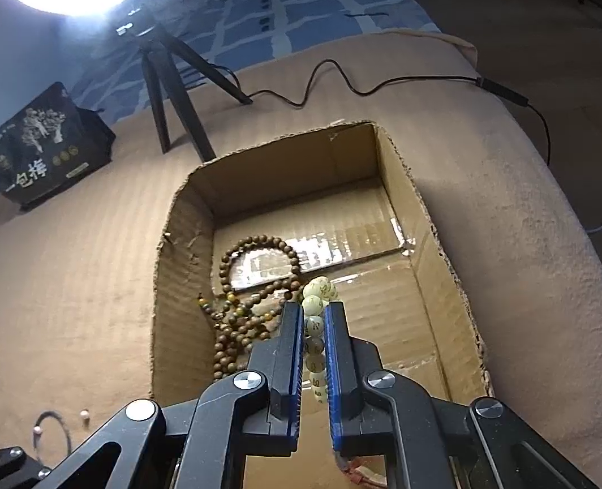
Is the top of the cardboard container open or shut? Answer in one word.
Open
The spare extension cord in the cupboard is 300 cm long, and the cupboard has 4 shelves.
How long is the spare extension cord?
The spare extension cord is 300 cm long.
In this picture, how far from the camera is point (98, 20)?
0.800 m
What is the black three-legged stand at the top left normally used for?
It is normally used to hold something such as a light or camera steady.
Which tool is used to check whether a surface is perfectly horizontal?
A spirit level
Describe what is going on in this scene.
A black two-fingered gripper is holding a string of pale beads over a cardboard box. A longer string of brown beads lies inside the box, which sits on a tan cloth. A black tripod, a dark package with white writing and a black cable are around it.
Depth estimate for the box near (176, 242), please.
0.253 m
